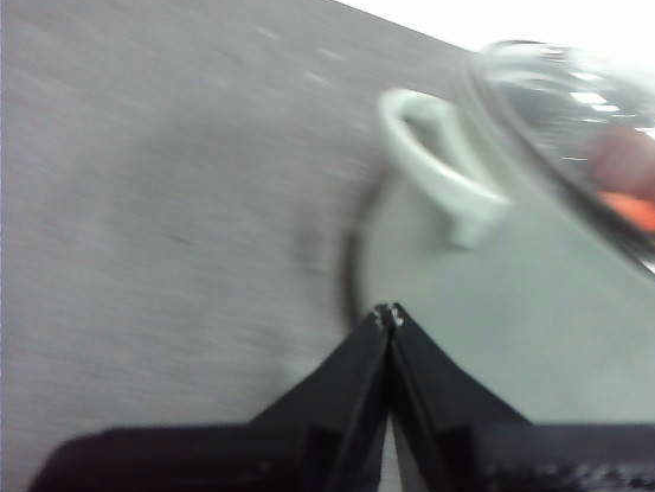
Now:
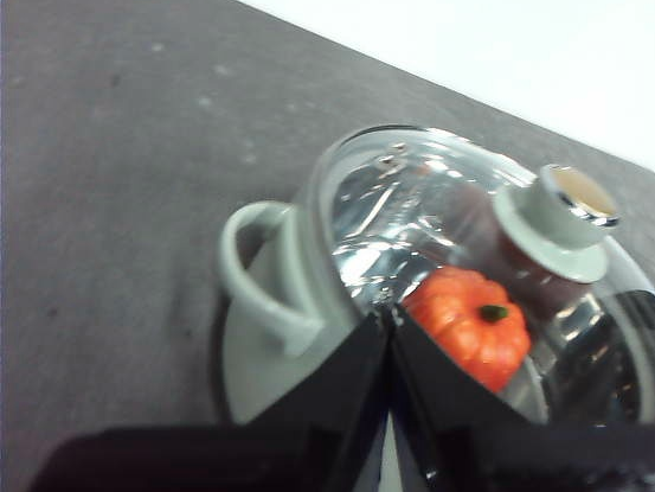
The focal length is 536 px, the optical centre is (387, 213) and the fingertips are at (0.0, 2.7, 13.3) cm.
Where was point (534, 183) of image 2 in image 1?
out of view
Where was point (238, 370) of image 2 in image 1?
[385, 274]
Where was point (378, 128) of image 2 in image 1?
[525, 44]
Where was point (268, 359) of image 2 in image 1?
[430, 254]
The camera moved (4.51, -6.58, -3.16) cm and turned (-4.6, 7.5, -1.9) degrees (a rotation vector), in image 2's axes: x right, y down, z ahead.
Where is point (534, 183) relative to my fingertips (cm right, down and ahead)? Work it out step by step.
In image 1: out of view, so can't triangulate
Depth ~ 27.6 cm
Right of the camera = (x - centre x) * depth / focal length = (534 - 387) * 27.6 / 536 = 7.6 cm
Down from the camera = (y - centre y) * depth / focal length = (183 - 213) * 27.6 / 536 = -1.5 cm
Offset = (right, down, depth) - fingertips = (7.6, -1.5, 27.6) - (0.0, 2.7, 13.3) = (7.6, -4.2, 14.3) cm
Between the fingers? no
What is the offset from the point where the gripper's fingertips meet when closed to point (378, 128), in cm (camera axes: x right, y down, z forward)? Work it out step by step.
In image 1: (525, 44)
Lens distortion: small
Without the rotation = (525, 44) rotated by (4.6, -7.5, 1.9) degrees = (461, 4)
Shift in y = 4 - 128 = -124 px
Pixels from centre = 4 - 213 = -209 px
Depth = (focal length * move down - pixels from centre * move ahead) / shift = (536 * (-6.58) - (-209) * (-3.16)) / (-124) = (-3526.88 - 660.44) / (-124) = -4187.32 / (-124) = 33.8 cm
Right of the camera = (x - centre x) * depth / focal length = (378 - 387) * 33.8 / 536 = -0.6 cm
Down from the camera = (y - centre y) * depth / focal length = (128 - 213) * 33.8 / 536 = -5.4 cm
Offset = (right, down, depth) - fingertips = (-0.6, -5.4, 33.8) - (0.0, 2.7, 13.3) = (-0.6, -8.1, 20.5) cm
Between the fingers? no
